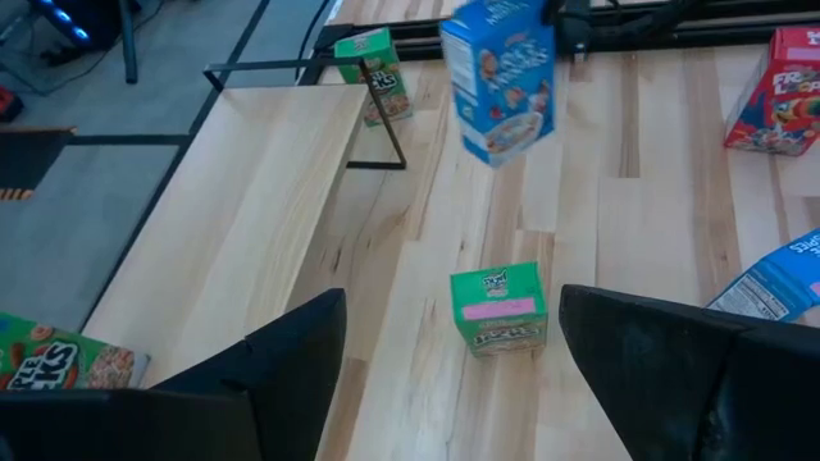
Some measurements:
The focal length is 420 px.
<question>Hey, is the hand aimed at the green cereal box seen at x=500, y=305 to within about 5.1 centimetres? True or false?</question>
<answer>false</answer>
<question>Hey, is the hand aimed at the blue cereal box seen at x=496, y=40 to within about 5 centimetres? True or false?</question>
<answer>false</answer>
